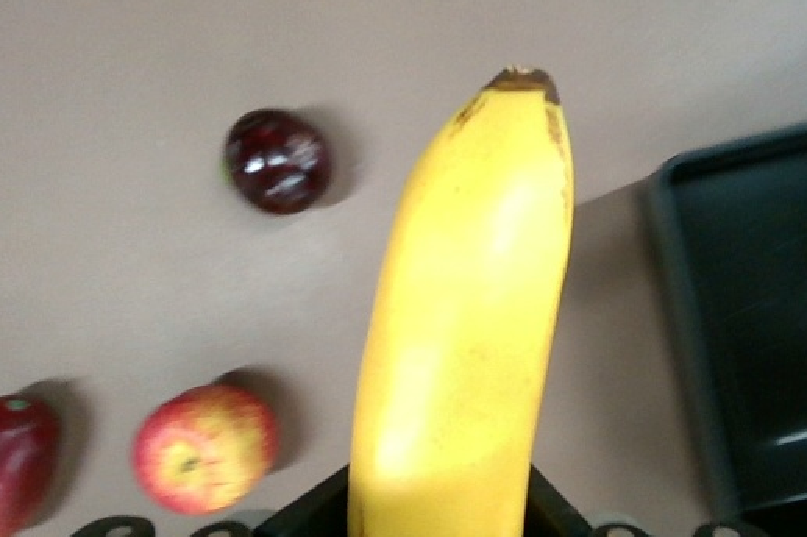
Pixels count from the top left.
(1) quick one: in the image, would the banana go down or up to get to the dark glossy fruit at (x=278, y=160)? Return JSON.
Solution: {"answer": "up"}
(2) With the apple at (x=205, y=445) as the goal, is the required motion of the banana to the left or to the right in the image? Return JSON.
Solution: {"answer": "left"}
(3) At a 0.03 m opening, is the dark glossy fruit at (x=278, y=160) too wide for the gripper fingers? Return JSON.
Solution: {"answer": true}
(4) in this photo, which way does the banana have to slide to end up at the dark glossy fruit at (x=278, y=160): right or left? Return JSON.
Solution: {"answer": "left"}
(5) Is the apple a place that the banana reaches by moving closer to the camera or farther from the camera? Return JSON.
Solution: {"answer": "farther"}
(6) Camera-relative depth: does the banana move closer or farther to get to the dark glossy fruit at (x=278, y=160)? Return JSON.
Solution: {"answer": "farther"}
